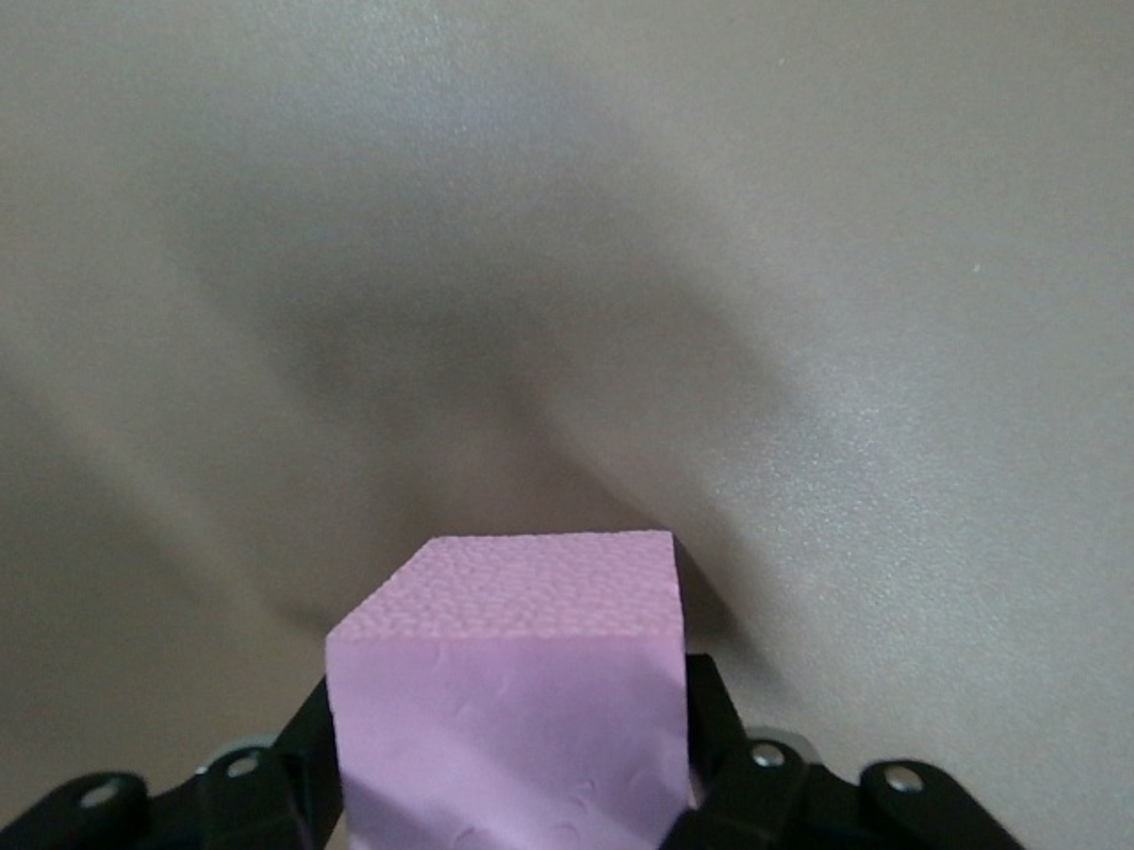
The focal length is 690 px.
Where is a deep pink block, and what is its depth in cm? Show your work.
Pixel: (505, 682)
Endpoints: (331, 700), (683, 689)
Apparent size = √((683 − 331)² + (700 − 689)²) = 352 px
Real size ≈ 5.7 cm
Depth = focal length × real size ÷ apparent size = 690 × 5.7 ÷ 352 = 11.2 cm
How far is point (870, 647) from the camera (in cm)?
16.1
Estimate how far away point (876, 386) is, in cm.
15.5
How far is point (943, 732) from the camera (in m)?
0.160
